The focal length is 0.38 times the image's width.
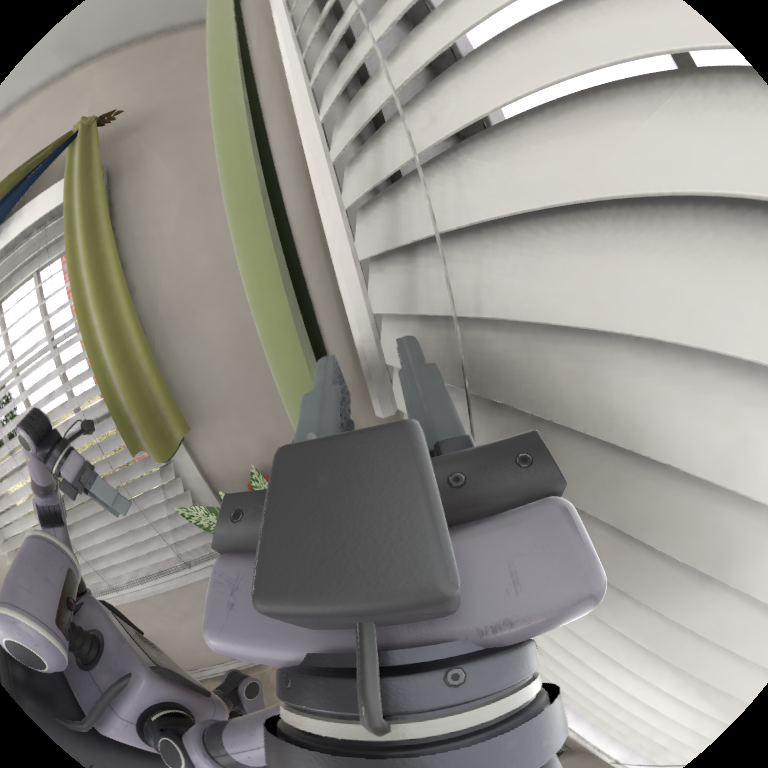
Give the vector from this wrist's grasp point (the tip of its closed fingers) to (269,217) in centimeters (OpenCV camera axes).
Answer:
(-8.3, -12.1, 3.4)

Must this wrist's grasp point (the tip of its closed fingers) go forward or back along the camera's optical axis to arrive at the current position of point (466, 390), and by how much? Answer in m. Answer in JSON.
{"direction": "back", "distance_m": 0.027}

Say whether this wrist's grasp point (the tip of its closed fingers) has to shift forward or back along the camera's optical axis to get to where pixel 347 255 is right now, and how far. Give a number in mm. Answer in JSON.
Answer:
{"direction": "back", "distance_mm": 18}

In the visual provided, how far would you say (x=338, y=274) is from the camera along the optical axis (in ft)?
0.48

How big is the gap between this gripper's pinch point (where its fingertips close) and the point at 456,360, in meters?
0.05

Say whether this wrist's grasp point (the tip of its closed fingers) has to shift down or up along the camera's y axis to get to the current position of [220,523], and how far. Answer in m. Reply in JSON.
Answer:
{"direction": "down", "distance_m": 0.049}

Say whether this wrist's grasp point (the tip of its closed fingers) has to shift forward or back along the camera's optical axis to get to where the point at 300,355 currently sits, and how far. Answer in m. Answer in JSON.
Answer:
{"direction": "forward", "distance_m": 0.109}

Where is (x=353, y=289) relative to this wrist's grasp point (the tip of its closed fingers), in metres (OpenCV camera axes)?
(-0.009, -0.040, -0.012)

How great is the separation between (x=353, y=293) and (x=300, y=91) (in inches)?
5.10

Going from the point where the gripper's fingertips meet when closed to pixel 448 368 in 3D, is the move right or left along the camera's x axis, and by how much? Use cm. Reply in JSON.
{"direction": "right", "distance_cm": 4.6}

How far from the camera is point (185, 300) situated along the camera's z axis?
55.5cm

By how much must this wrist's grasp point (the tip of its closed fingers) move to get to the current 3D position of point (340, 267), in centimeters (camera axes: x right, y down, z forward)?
(-1.6, -5.1, -1.6)

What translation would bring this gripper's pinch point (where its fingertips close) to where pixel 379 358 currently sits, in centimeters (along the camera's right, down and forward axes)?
(0.4, -0.5, 0.3)

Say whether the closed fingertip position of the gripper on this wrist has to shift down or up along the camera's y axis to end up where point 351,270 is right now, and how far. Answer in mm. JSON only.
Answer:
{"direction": "up", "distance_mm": 50}

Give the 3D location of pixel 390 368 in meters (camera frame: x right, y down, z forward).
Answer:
(0.007, -0.017, 0.331)

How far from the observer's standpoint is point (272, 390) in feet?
2.32

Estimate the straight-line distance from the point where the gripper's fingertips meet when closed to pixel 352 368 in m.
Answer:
0.36

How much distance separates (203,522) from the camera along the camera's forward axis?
502mm
